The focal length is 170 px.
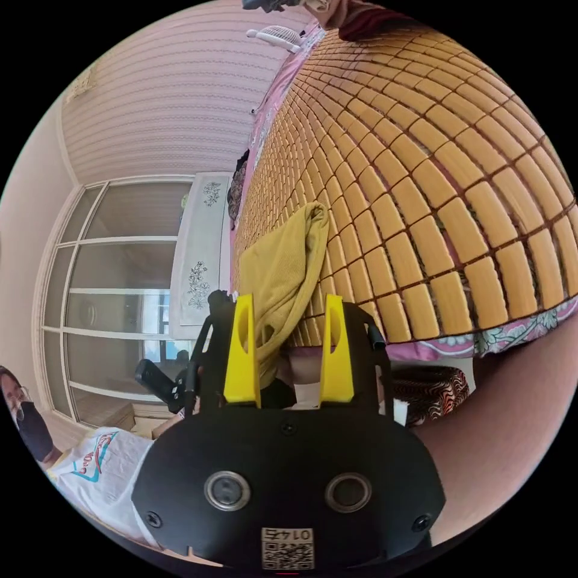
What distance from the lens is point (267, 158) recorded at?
1.686 feet

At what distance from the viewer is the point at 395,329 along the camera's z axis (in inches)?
4.84

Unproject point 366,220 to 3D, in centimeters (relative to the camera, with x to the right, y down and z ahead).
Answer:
(7.6, -7.4, 14.7)

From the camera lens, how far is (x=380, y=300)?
13.7 centimetres

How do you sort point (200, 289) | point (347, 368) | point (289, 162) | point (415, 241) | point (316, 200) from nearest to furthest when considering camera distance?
point (347, 368) < point (415, 241) < point (316, 200) < point (289, 162) < point (200, 289)

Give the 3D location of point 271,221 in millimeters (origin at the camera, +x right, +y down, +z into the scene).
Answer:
(-47, -196, 426)

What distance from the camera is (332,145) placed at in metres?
0.178

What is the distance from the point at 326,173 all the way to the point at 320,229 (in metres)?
0.086

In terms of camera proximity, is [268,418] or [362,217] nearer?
[268,418]

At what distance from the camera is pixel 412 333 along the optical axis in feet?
0.355

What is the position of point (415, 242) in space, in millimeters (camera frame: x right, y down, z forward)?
(96, -40, 104)

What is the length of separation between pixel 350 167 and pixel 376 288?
14.6 centimetres

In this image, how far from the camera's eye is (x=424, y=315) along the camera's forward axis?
3.94 inches

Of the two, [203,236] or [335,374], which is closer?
[335,374]

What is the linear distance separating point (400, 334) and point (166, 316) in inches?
70.48

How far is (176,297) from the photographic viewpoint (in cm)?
127.7

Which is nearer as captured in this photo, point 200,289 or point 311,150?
point 311,150

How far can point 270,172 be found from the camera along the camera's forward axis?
472mm

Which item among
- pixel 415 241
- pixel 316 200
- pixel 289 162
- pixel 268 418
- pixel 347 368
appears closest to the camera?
pixel 268 418

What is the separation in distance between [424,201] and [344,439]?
0.501 ft

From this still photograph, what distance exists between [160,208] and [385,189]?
2315mm

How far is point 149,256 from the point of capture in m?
1.385

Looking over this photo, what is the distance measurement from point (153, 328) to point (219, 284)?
2.687ft
